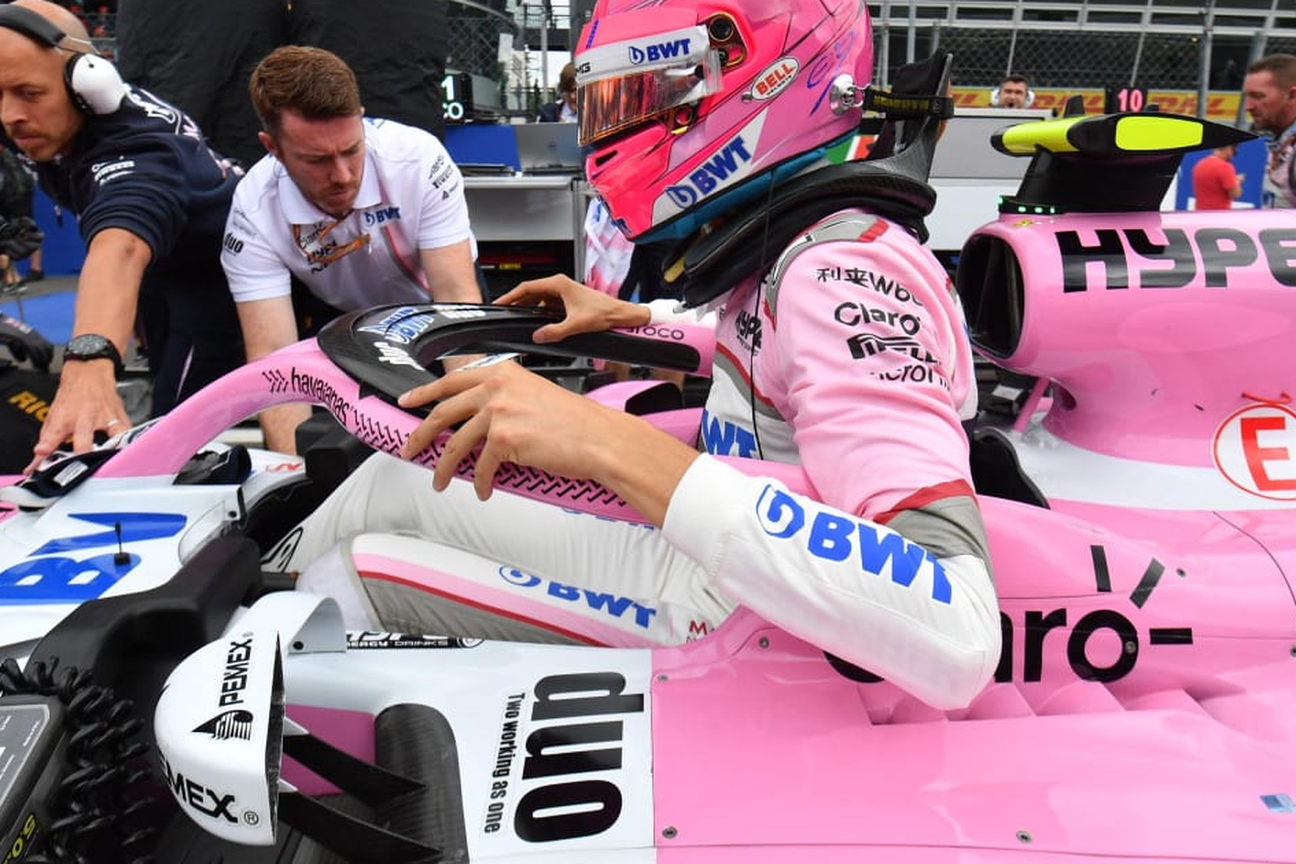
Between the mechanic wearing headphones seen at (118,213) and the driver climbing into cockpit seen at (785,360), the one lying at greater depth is the mechanic wearing headphones.
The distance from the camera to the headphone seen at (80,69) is 1.52 m.
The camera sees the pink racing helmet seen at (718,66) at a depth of 1.01 m.
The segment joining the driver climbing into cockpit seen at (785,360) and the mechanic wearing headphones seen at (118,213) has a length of 1.05 m.
